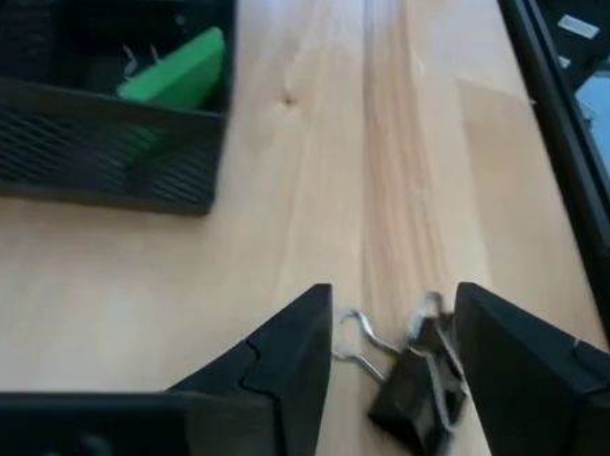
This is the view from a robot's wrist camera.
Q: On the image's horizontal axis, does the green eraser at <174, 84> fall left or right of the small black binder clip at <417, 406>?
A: left
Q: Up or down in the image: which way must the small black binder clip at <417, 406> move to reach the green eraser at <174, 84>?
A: up
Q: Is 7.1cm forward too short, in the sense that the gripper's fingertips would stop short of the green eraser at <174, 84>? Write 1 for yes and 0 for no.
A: 0
